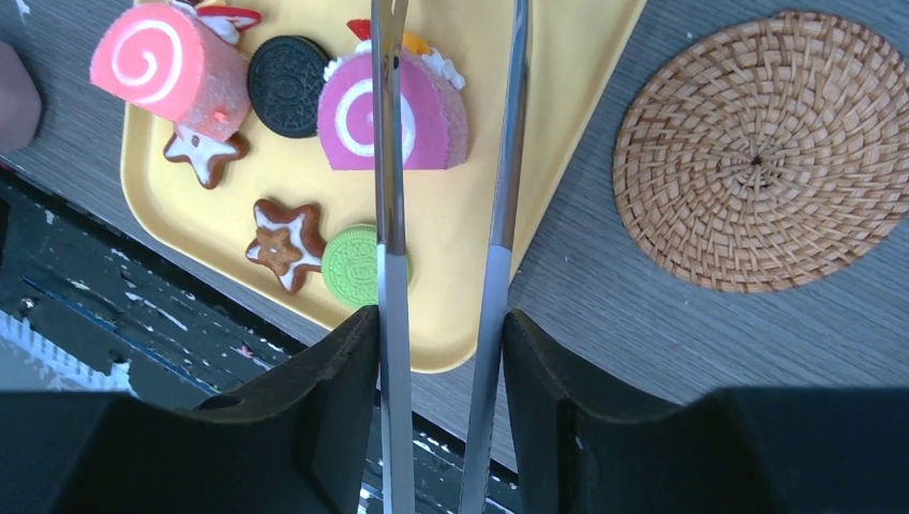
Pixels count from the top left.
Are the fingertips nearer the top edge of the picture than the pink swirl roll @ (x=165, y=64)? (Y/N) N
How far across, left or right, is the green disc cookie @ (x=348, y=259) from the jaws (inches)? left 1.8 inches
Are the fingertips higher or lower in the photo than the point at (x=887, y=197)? lower
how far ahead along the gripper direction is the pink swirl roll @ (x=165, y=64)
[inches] 4.3 inches
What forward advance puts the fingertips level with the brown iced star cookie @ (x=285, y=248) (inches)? 2.9 inches
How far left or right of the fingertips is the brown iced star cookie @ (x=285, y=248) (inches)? left 3.1 inches
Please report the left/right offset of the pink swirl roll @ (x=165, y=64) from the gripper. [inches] left 4.6 inches
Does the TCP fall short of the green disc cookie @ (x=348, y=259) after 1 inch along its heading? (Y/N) Y
